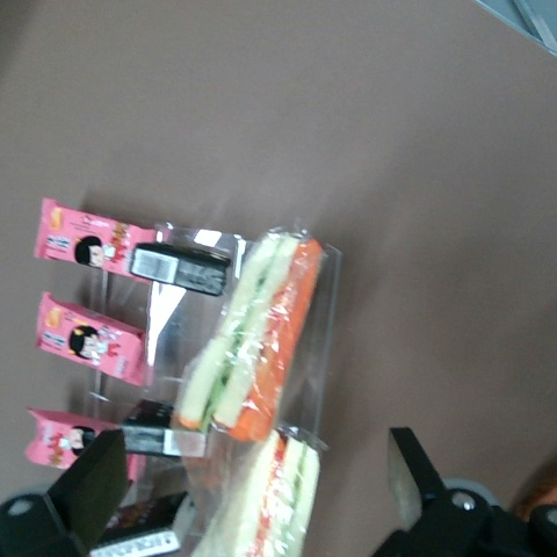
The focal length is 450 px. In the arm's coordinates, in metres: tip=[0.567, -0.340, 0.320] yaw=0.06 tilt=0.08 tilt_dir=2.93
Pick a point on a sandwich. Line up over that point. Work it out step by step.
Sandwich: pixel (236, 377)
Where the gripper would land: (289, 346)
Offset right in the picture ~ -0.028 m
Offset up in the picture ~ -0.009 m
Picture right, in the arm's axes = (cos(yaw), sin(yaw)) = (cos(0.06), sin(0.06)) = (0.998, 0.060)
Picture up, in the arm's axes = (-sin(yaw), cos(yaw)) = (-0.060, 0.998)
Move = offset right * picture right + offset up * picture up = -0.028 * (0.998, 0.060) + (-0.009) * (-0.060, 0.998) = (-0.027, -0.011) m
Target = tip + move = (0.567, -0.340) + (-0.027, -0.011) = (0.540, -0.351) m
Length of the move = sqrt((-0.027)**2 + (-0.011)**2) = 0.029 m
Already lined up (within 0.02 m)? 0.029 >= 0.02, so no
